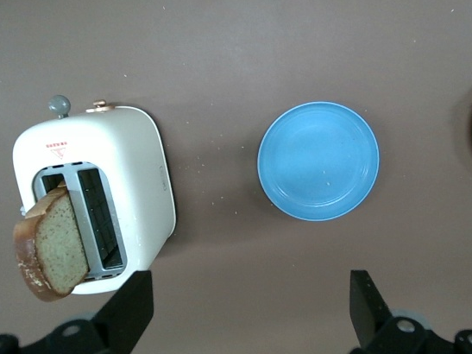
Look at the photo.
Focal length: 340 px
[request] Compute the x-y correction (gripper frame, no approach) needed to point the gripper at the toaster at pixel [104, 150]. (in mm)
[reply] Aligning the claw with the toaster at pixel [104, 150] in the gripper's own frame takes 185 mm to the left and 42 mm up.
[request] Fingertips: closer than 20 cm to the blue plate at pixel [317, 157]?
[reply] no
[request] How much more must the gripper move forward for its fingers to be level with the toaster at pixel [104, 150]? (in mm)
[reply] Along the tool axis, the toaster at pixel [104, 150] sits beyond the tool tip by 224 mm.
